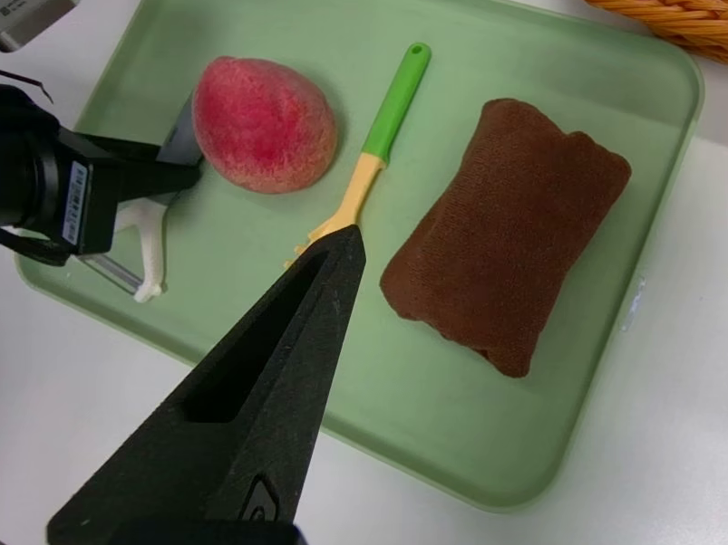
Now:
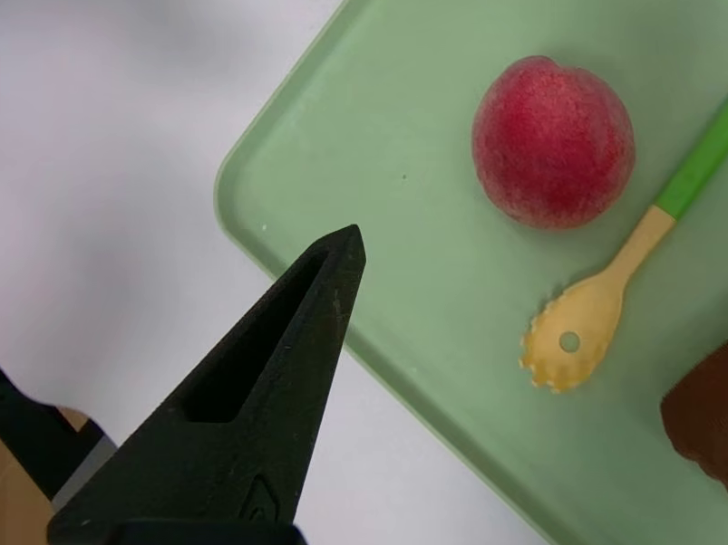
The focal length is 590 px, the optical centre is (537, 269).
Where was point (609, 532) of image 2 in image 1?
[393, 418]
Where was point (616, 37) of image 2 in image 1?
[316, 46]
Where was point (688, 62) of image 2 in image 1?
[371, 47]
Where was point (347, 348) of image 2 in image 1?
[153, 346]
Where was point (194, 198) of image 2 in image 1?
[3, 271]
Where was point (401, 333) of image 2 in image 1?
[196, 319]
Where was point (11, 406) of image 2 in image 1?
out of view
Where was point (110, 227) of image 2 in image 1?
out of view
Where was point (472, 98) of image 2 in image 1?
hidden
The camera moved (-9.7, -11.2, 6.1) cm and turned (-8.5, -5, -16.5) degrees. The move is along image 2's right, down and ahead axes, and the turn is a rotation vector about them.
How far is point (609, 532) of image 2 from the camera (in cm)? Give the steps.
In image 1: (393, 418)
Lens distortion: small
With the camera's turn undone = (393, 418) rotated by (8.5, 5, 16.5) degrees = (426, 289)
Parallax in y = 289 - 532 = -243 px
Pixels from centre = 289 - 269 = 20 px
Depth = (focal length × move down - pixels from centre × move ahead) / parallax = (590 × (-11.2) - 20 × 6.1) / (-243) = (-6608 - 122) / (-243) = -6730 / (-243) = 27.7 cm
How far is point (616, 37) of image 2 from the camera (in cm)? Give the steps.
In image 1: (316, 46)
Lens distortion: small
With the camera's turn undone = (316, 46) rotated by (8.5, 5, 16.5) degrees = (446, -104)
Parallax in x = 446 - 616 = -170 px
Pixels from centre = 446 - 537 = -91 px
Depth = (focal length × move right - pixels from centre × move ahead) / parallax = (590 × (-9.7) - (-91) × 6.1) / (-170) = (-5723 - (-555.1)) / (-170) = -5167.9 / (-170) = 30.4 cm
